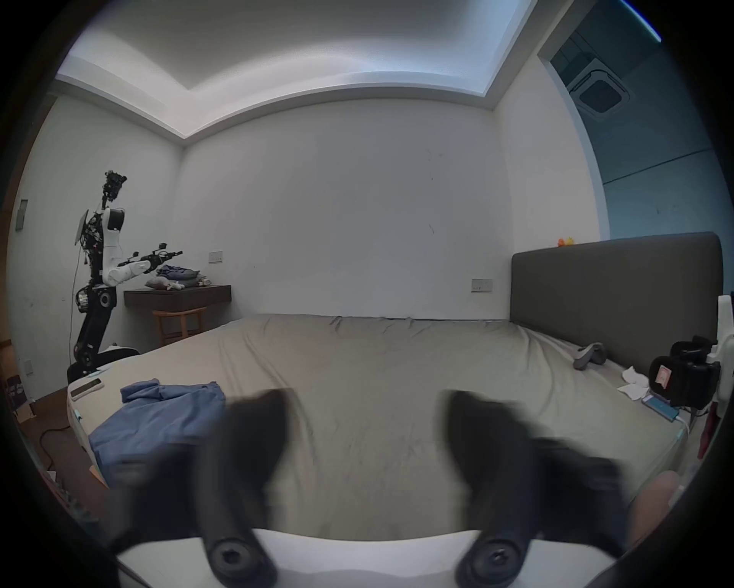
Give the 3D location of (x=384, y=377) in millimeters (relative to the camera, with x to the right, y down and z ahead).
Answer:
(53, 260, 656)

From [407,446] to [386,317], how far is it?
1192mm

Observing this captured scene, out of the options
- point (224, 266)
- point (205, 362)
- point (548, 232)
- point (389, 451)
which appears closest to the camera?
point (389, 451)

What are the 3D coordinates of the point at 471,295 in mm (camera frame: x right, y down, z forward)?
(757, 5, 1475)

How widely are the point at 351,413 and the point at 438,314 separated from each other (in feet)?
3.88

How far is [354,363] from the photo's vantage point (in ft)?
2.53

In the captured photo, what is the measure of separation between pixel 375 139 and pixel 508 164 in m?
1.09

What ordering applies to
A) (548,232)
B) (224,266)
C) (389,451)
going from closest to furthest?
(389,451), (548,232), (224,266)

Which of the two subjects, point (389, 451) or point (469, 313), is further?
point (469, 313)

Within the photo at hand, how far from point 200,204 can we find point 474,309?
8.388 ft

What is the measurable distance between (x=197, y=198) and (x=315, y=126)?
1.31m

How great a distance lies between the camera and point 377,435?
38.7cm

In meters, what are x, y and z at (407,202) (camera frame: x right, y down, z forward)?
(0.287, -0.657, 1.446)

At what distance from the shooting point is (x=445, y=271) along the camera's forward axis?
147.5 cm

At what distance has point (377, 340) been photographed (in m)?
1.04

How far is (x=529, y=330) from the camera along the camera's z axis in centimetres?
107.6

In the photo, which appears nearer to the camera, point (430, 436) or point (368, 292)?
point (430, 436)

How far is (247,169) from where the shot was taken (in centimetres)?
149.1

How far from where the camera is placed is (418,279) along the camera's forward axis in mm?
1494

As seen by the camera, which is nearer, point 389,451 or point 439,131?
point 389,451

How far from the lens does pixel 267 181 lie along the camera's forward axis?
1.49 m

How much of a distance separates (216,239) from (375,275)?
1.41m

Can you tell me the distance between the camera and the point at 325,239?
1512 mm
